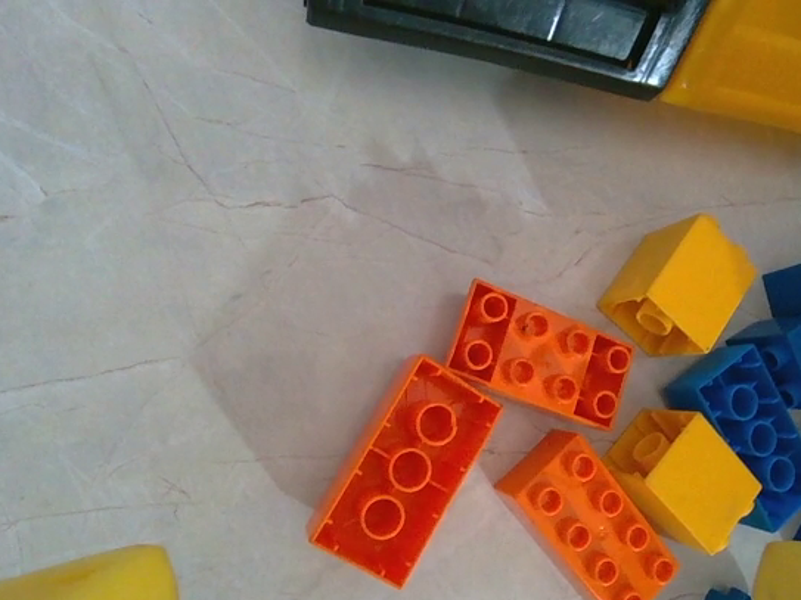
Which side edge of the frame is the yellow brick near x=685, y=279 closest to: right or left?
Answer:
right
Relative to the yellow brick near x=685, y=279, does the gripper go toward or away from it when sliding slightly left in the camera's view?
Answer:
away from
What sign is the orange brick near x=590, y=527's horizontal offset from centre if rightward counts as positive, negative or positive?
Answer:
positive
To group a napkin with the orange brick near x=590, y=527, which side of the photo, right or left, should it be placed on?
Answer:
right
